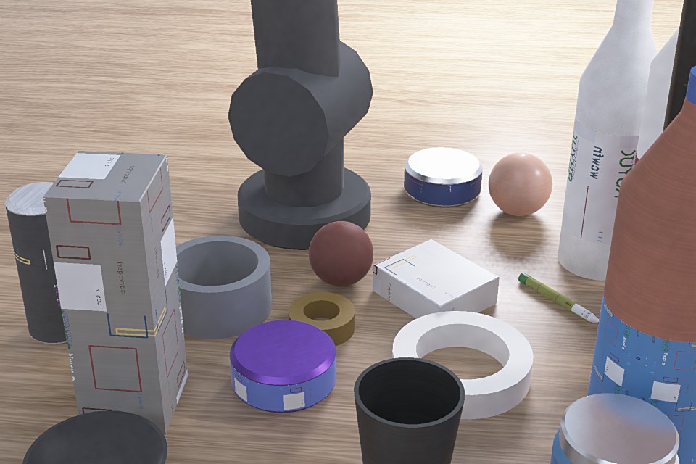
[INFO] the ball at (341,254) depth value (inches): 36.0
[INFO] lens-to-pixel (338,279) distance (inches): 36.5
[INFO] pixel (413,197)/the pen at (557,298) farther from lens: pixel (413,197)
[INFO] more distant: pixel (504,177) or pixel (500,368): pixel (504,177)
